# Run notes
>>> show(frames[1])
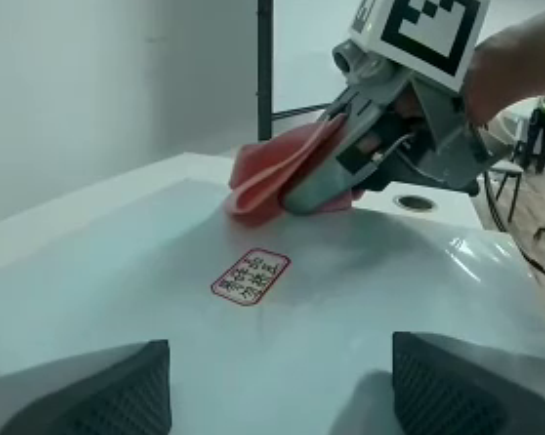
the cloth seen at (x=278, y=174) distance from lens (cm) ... 20.4
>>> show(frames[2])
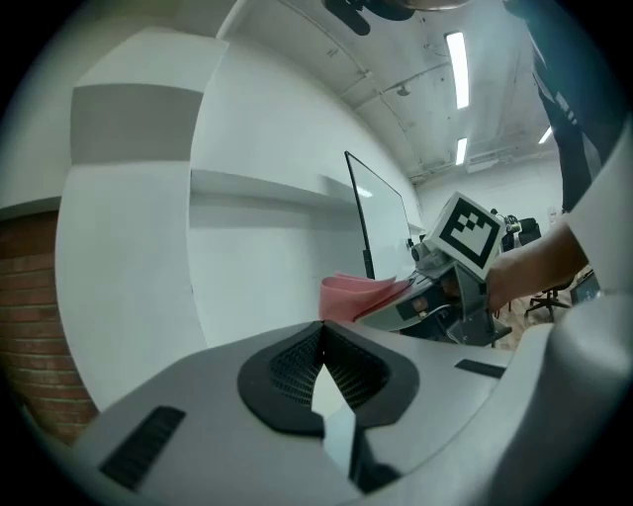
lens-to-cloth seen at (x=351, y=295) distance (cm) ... 15.3
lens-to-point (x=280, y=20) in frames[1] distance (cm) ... 67.3
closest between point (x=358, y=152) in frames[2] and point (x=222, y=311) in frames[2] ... point (x=222, y=311) in frames[2]
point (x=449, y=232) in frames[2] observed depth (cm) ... 10.8
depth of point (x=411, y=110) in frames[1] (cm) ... 16.9
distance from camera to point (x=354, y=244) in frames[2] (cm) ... 119.0
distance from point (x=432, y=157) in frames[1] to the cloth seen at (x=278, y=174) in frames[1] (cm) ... 11.2
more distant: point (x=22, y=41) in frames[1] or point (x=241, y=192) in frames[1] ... point (x=22, y=41) in frames[1]
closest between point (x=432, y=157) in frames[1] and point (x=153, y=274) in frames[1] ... point (x=153, y=274) in frames[1]
